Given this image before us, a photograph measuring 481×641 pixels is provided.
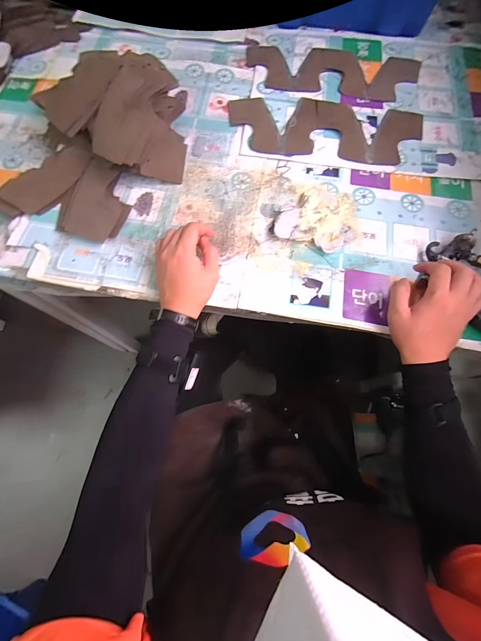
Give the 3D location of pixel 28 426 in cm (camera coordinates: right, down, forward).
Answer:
(-96.8, 48.5, 132.6)

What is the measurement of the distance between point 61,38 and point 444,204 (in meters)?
0.870

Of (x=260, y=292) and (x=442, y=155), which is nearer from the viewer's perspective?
(x=260, y=292)

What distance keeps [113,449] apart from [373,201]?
546mm

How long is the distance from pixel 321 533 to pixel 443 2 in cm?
115.2

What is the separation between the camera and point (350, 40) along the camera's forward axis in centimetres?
63.7

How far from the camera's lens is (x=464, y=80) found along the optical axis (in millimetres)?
587

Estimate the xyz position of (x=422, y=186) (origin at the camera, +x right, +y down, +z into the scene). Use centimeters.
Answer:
(32.0, -23.6, 51.0)

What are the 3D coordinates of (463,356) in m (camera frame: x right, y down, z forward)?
(0.483, 0.079, 0.627)

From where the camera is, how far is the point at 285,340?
76.6 centimetres

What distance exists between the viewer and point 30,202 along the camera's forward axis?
0.491m

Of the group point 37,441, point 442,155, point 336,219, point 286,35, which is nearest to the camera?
point 336,219

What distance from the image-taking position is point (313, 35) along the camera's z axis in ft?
2.135

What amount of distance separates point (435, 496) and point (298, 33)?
0.928 m

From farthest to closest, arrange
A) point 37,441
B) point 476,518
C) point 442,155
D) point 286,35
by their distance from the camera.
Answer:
point 37,441
point 286,35
point 442,155
point 476,518

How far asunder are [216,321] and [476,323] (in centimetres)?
74.4

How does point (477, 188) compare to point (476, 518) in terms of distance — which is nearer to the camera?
point (476, 518)

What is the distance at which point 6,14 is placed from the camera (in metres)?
0.635

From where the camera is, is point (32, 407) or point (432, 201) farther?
point (32, 407)

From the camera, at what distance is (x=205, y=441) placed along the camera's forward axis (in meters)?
0.573

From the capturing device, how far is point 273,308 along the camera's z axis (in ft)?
1.431

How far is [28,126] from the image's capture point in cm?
56.4

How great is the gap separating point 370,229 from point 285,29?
0.550m
